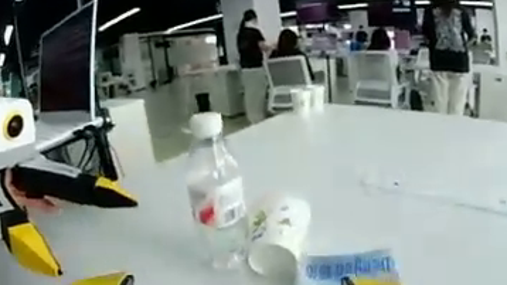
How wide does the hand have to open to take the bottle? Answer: approx. 5.6 cm
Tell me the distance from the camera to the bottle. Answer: approx. 29.4 cm
